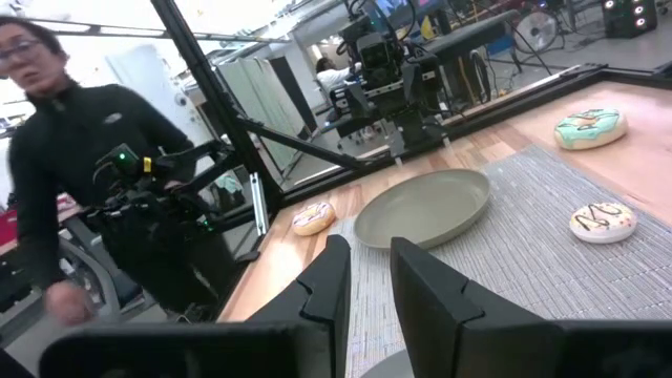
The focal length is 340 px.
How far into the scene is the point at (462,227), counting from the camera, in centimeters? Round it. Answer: 40 centimeters
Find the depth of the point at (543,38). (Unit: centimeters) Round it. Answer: 404 centimeters
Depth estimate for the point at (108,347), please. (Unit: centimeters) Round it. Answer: 4 centimeters
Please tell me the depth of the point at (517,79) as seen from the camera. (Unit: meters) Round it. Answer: 3.46 meters
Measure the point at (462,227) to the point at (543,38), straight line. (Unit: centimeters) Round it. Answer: 472 centimeters
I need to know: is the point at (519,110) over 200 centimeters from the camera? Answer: no
